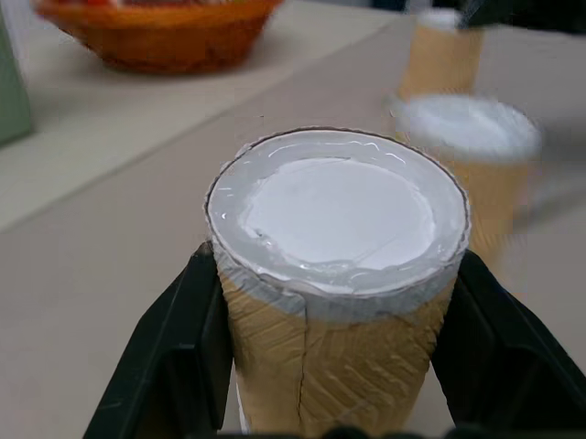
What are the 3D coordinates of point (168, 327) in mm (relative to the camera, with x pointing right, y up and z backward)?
(-21, -18, -61)

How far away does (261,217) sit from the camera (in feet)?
0.231

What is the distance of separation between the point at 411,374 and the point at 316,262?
0.032 metres

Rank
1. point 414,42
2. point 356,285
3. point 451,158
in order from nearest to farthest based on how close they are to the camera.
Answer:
point 356,285 < point 451,158 < point 414,42

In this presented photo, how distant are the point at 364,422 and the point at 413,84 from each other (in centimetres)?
30.1

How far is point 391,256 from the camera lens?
63 millimetres

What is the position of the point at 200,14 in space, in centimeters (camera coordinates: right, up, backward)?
(-8.6, 19.4, -33.6)

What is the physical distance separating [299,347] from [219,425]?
2.3cm

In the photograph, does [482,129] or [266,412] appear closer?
[266,412]

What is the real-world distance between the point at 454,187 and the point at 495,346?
3.2cm

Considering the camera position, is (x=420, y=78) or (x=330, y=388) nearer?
(x=330, y=388)

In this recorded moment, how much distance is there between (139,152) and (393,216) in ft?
0.819

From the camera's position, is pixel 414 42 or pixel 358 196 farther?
pixel 414 42

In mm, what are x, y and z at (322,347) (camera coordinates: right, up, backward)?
(5, -21, -61)

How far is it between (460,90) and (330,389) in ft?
1.035

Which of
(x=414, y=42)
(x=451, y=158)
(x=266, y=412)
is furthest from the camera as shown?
(x=414, y=42)

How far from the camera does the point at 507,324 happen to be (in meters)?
0.062

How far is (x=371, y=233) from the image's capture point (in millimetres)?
67

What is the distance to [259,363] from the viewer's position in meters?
0.069

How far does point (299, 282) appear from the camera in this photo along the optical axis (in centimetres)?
5.7

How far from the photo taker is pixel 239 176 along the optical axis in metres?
0.079

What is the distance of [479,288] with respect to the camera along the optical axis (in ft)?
0.227

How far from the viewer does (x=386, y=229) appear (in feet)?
0.223
